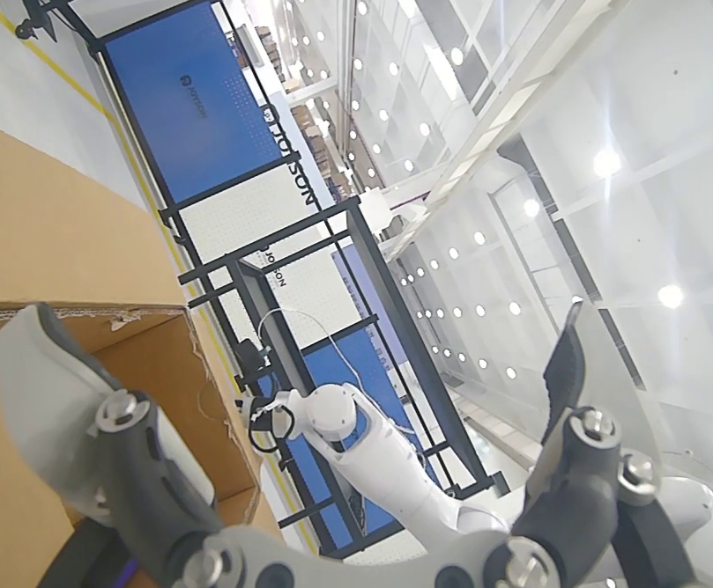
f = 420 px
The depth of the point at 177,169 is 330 centimeters.
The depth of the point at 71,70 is 268 centimeters.
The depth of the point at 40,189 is 28 centimeters.
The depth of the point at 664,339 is 488 centimeters.
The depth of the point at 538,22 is 426 centimeters.
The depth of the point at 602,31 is 416 centimeters.
